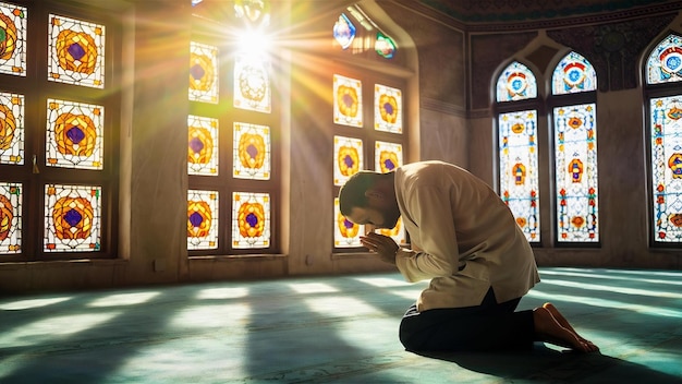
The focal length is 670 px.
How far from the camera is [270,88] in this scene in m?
8.38

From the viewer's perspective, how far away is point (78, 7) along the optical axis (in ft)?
22.2

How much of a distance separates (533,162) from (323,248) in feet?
12.6

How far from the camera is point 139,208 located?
6789 mm

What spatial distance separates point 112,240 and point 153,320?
2903 millimetres

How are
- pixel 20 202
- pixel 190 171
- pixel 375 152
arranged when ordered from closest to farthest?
pixel 20 202, pixel 190 171, pixel 375 152

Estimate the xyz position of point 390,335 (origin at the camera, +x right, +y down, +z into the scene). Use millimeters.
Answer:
(260, 751, 3520)

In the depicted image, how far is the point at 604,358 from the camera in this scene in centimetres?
280

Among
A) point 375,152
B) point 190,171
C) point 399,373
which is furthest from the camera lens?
point 375,152

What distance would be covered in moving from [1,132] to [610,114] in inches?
310

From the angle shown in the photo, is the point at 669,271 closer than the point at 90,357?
No

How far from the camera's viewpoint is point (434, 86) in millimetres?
10125

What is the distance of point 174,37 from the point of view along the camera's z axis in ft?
23.6

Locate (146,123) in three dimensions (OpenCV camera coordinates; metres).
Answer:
(-2.00, -0.70, 6.92)

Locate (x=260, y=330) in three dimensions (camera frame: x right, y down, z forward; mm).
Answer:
(-446, 768, 3744)

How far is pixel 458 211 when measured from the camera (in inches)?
110

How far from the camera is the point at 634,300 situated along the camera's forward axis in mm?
5215

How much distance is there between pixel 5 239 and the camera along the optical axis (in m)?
6.17

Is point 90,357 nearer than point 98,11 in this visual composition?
Yes

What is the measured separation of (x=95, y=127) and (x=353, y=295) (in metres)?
3.22

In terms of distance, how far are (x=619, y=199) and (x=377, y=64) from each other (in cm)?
394

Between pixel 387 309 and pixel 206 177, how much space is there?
11.7 feet

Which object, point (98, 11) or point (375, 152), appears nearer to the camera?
point (98, 11)
